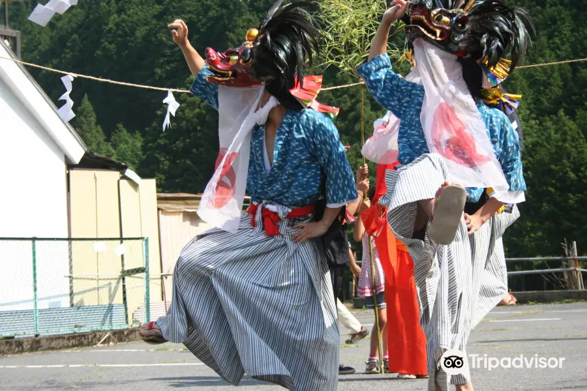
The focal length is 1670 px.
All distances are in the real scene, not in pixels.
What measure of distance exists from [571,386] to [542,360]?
2880mm

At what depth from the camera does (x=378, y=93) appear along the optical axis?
9.54m

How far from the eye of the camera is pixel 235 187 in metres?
9.89

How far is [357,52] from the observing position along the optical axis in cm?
1397

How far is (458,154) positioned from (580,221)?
6329cm

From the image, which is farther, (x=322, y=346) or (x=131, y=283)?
(x=131, y=283)

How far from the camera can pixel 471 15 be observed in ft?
30.7

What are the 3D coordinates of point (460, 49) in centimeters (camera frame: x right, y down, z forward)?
(93, -82, 929)

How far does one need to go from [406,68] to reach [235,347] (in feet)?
72.5

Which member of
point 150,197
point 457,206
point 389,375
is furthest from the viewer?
point 150,197

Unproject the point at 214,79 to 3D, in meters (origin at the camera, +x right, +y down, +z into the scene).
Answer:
(-0.47, -0.69, 9.91)

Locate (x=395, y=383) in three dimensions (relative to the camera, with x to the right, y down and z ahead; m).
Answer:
(0.75, 1.38, 12.26)

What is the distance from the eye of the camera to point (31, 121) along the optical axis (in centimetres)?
3115

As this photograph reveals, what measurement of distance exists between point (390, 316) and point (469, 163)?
396 centimetres

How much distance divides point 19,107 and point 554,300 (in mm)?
11194

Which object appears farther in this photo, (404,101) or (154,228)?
(154,228)

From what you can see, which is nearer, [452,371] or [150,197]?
[452,371]

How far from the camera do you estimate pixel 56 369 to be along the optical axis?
52.4ft

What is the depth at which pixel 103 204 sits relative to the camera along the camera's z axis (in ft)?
115

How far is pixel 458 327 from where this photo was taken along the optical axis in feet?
28.5

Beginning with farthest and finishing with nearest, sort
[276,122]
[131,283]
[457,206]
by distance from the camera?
1. [131,283]
2. [276,122]
3. [457,206]

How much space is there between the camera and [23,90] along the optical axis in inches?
1197

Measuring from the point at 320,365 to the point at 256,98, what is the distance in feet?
5.55
